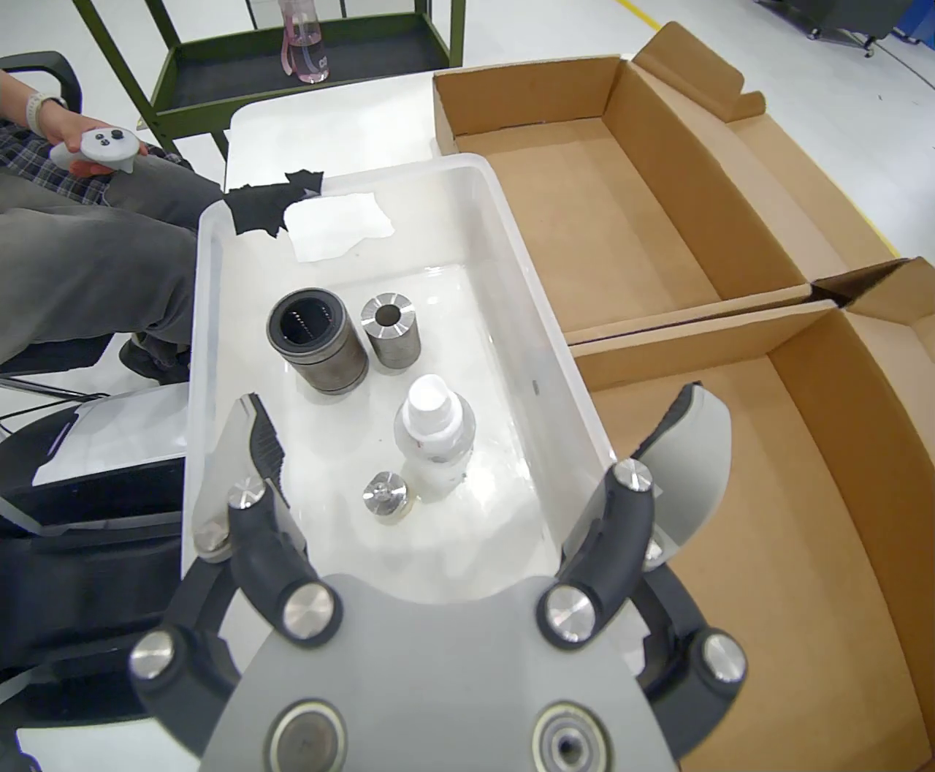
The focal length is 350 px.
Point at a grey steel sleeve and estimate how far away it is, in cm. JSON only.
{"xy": [393, 328], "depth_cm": 24.2}
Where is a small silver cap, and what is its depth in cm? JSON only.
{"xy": [384, 497], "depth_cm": 20.2}
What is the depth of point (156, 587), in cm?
48.1
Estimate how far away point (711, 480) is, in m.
0.080
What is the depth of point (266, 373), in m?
0.282
